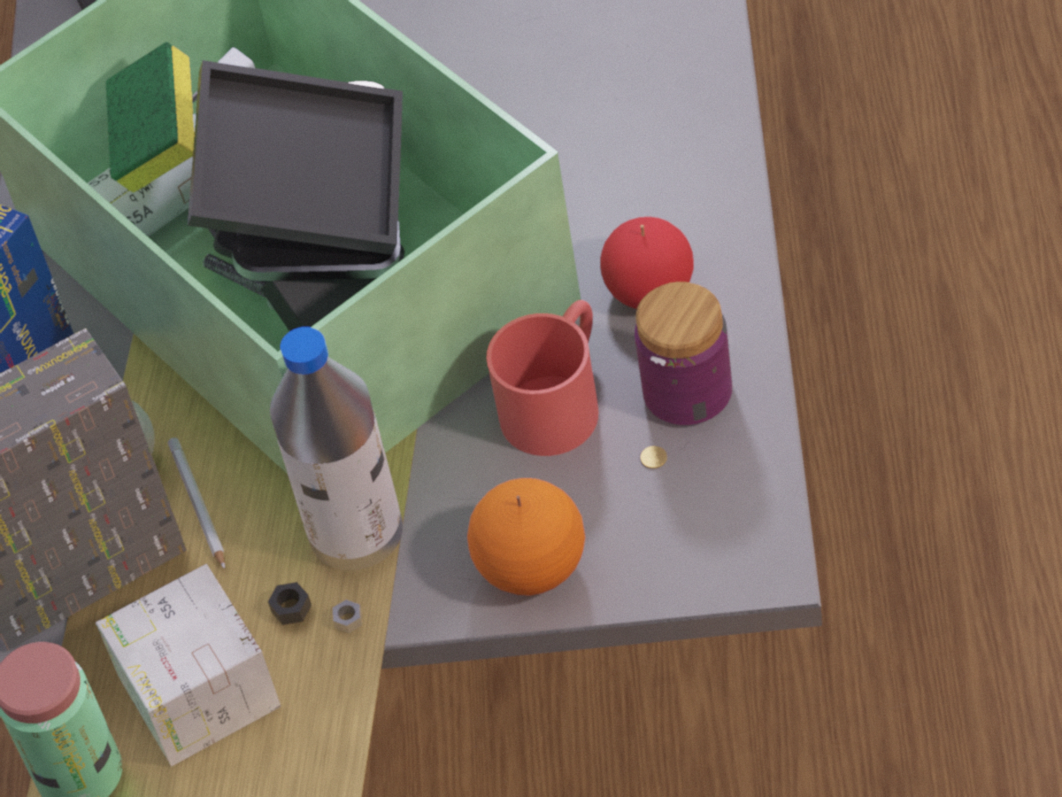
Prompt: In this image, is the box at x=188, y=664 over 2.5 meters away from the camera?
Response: no

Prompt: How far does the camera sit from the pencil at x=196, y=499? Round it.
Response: The depth of the pencil at x=196, y=499 is 2.1 meters.

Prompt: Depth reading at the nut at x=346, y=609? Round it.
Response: The camera is separated from the nut at x=346, y=609 by 2.0 meters.

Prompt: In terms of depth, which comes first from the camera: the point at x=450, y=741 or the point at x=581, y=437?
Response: The point at x=450, y=741 and the point at x=581, y=437 differ in depth, and the closer of them is the point at x=581, y=437.

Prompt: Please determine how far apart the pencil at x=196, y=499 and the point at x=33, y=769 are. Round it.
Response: Measured in 3D, the distance from the pencil at x=196, y=499 to the point at x=33, y=769 is 0.3 meters.

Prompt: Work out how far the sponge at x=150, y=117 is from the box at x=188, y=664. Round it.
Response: A straight line from the sponge at x=150, y=117 to the box at x=188, y=664 would be 0.5 meters long.

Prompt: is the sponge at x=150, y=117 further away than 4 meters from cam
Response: no

